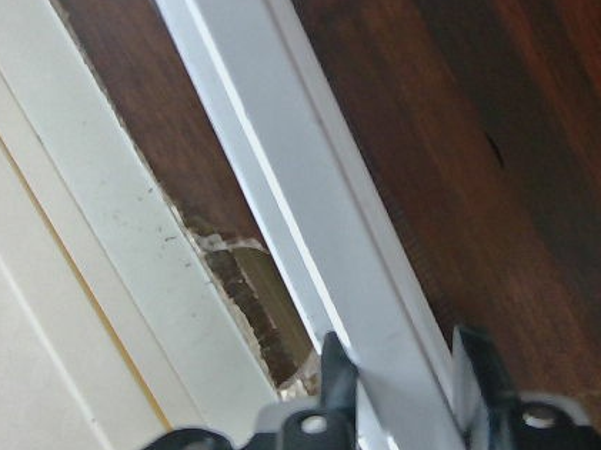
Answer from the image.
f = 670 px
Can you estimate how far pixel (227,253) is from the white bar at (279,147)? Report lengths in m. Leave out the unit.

0.098

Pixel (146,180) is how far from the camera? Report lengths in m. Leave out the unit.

0.245

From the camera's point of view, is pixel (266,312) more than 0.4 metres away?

No

